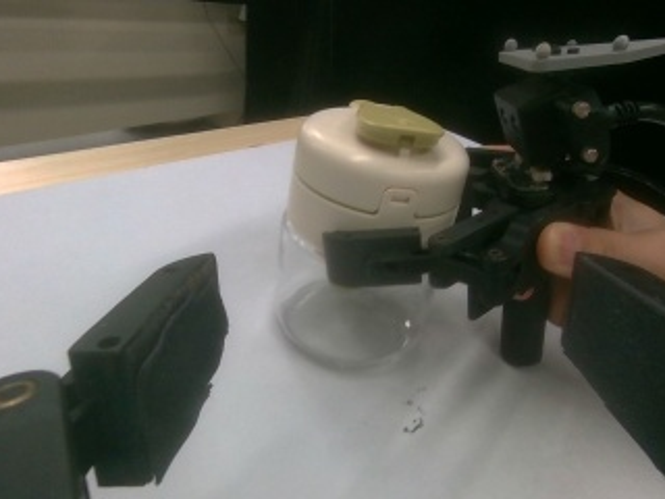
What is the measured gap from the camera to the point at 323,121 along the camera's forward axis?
0.651ft

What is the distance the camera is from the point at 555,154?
0.604 ft

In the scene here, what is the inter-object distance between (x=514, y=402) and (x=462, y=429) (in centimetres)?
3.9

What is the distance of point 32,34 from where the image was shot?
48.37 inches

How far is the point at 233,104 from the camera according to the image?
71.66 inches

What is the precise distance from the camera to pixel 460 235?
0.563 ft

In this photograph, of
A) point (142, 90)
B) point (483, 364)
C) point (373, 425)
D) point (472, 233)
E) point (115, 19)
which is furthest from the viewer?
point (142, 90)

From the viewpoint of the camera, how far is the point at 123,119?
1.538 meters

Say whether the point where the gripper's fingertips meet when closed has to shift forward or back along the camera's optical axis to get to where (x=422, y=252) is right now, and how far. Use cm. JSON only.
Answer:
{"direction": "forward", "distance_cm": 6.3}

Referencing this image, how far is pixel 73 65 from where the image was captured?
4.395 feet

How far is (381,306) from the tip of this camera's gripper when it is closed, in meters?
0.107

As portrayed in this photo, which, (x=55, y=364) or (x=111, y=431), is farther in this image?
(x=55, y=364)

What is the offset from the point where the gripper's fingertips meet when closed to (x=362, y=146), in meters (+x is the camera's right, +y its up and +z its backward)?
(-0.002, 0.049, -0.068)

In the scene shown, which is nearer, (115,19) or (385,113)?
(385,113)

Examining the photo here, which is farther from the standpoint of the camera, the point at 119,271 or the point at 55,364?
the point at 119,271

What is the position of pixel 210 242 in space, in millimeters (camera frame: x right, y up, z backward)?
(-83, 5, -312)

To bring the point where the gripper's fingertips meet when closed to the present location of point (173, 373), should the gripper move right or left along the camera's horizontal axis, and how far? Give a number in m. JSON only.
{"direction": "left", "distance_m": 0.040}

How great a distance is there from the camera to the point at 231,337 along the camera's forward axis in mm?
243

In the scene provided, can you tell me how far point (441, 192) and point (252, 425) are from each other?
13.0 centimetres

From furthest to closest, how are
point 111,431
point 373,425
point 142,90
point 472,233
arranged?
1. point 142,90
2. point 373,425
3. point 472,233
4. point 111,431

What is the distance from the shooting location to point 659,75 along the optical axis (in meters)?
0.587

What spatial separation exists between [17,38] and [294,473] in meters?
1.459

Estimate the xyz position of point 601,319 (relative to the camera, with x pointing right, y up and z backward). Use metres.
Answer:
(0.052, -0.013, -0.084)

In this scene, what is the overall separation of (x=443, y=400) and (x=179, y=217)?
0.727 feet

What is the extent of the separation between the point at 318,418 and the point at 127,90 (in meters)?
1.557

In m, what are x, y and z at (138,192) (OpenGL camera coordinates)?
(-0.149, 0.044, -0.352)

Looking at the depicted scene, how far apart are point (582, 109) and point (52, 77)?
4.996 ft
